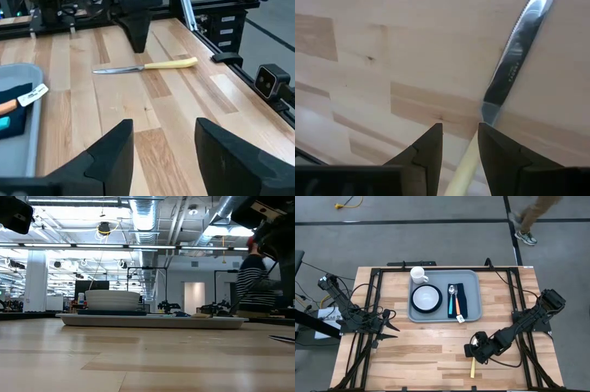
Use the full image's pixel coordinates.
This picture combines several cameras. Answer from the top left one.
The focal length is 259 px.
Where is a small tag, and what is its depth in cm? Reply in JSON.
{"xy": [35, 95], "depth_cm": 43.0}
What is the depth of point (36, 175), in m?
0.330
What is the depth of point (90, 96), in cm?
46.8
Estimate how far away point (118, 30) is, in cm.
72.2
